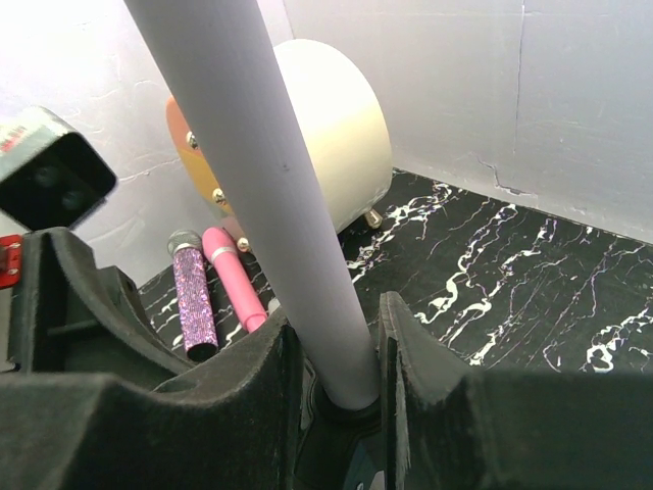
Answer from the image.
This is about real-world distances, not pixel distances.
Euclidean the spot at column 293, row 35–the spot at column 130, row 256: 45.4 cm.
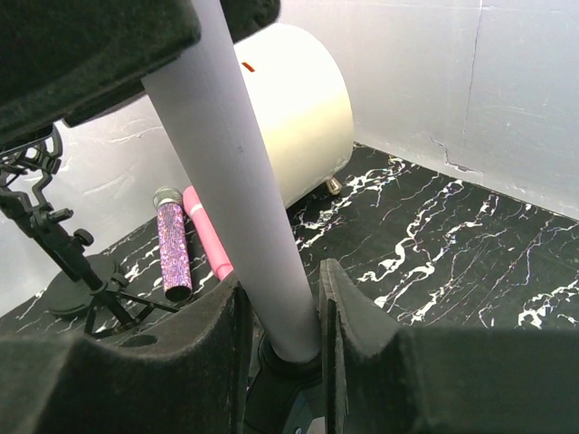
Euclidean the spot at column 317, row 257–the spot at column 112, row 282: 25.9 cm.
